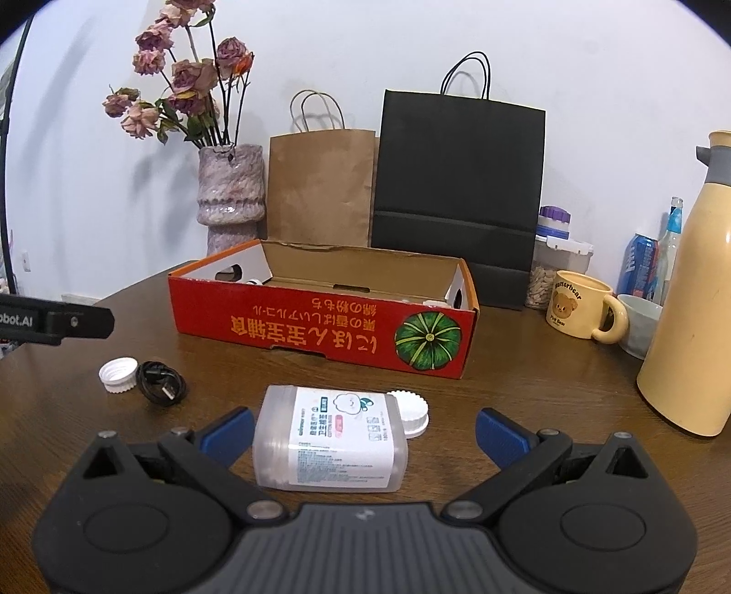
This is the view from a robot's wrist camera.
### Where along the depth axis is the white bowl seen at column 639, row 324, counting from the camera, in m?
It's 0.352 m away.

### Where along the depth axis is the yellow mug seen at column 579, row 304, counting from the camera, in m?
It's 0.410 m away.

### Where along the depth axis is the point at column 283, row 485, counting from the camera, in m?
It's 0.176 m away.

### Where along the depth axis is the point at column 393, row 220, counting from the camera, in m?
It's 0.505 m away.

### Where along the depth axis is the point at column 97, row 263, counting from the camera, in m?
It's 0.815 m away.

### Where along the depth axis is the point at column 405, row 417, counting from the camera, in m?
It's 0.237 m away.

